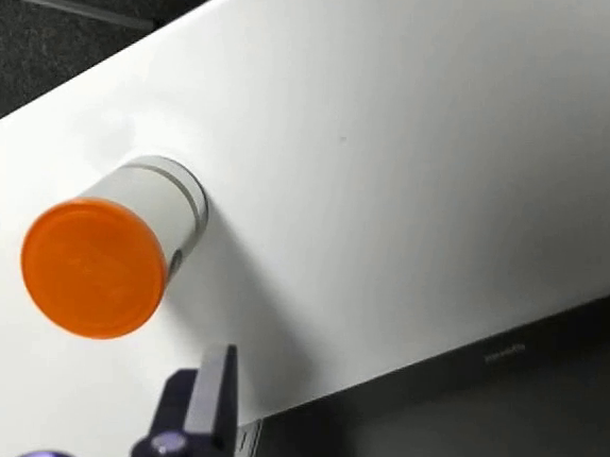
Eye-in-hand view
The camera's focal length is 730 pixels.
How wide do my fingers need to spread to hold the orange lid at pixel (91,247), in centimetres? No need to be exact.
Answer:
It's about 8 centimetres across.
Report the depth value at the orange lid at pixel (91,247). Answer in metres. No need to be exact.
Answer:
It's roughly 0.37 metres from the lens.
